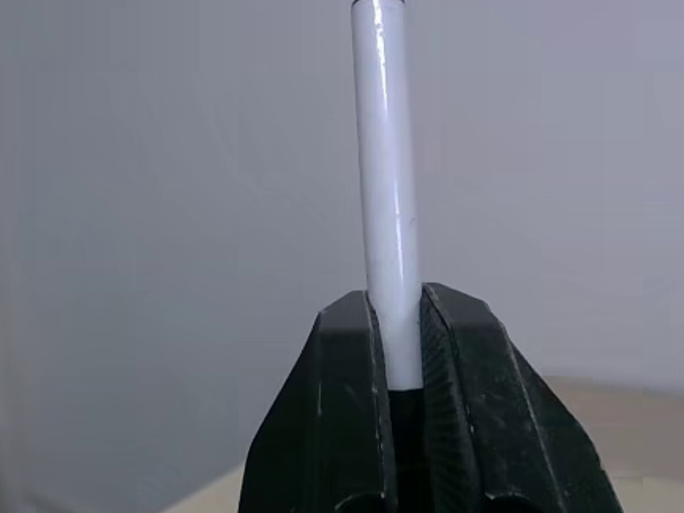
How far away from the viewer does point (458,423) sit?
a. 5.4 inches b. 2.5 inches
b
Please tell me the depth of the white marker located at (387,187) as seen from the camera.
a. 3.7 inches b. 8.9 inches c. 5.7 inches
a
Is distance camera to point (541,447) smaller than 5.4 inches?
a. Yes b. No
a
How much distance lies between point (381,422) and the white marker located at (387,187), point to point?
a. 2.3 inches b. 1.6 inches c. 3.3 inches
b
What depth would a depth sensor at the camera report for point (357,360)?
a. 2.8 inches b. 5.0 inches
a
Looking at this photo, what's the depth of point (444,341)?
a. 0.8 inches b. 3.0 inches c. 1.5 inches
b
